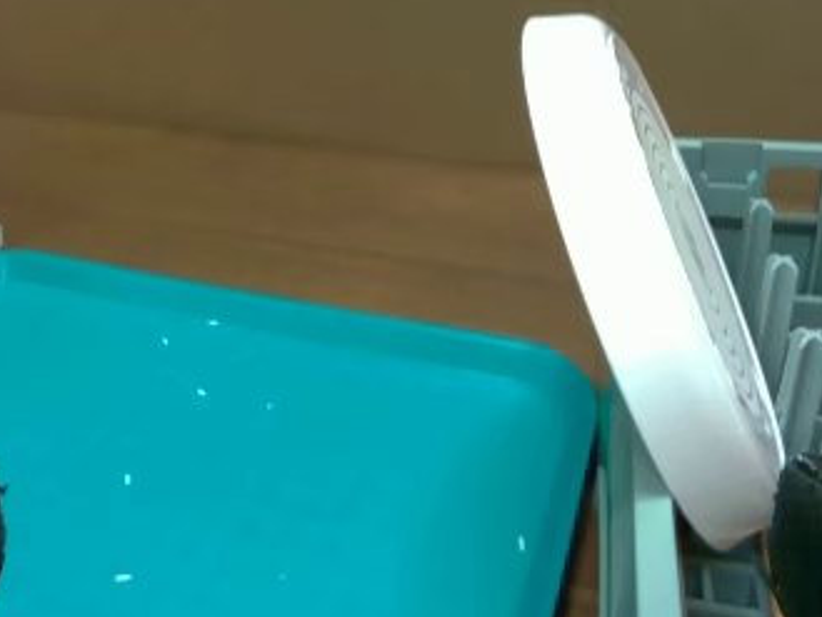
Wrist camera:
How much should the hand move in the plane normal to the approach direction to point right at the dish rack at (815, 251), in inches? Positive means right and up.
[8.6, -4.9]

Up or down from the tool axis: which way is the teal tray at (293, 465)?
down

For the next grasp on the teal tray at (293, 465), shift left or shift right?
left

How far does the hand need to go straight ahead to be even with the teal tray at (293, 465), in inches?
8.1

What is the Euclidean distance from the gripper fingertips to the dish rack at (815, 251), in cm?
38.8

